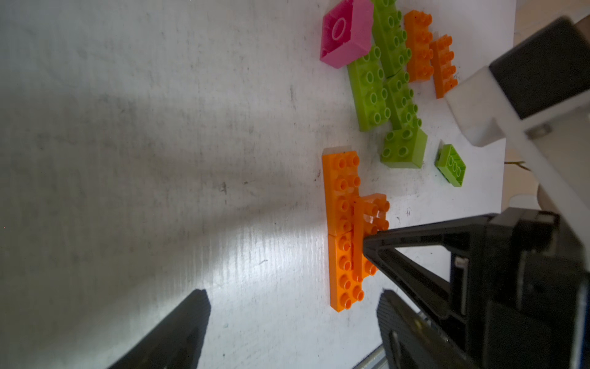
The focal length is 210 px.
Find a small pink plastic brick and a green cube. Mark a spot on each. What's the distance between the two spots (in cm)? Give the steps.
Small pink plastic brick: pixel (347, 26), depth: about 13.7 cm
Green cube: pixel (365, 72), depth: about 16.9 cm
Gap across the image: about 2.7 cm
Depth gap = 16.9 - 13.7 = 3.2 cm
Distance = sqrt(gap across the image^2 + depth gap^2) = sqrt(2.7^2 + 3.2^2) = 4.2 cm
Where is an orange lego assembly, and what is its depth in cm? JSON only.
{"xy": [445, 82], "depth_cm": 25.6}
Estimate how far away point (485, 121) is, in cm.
10.7
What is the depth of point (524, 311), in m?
0.080
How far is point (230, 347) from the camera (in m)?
0.134
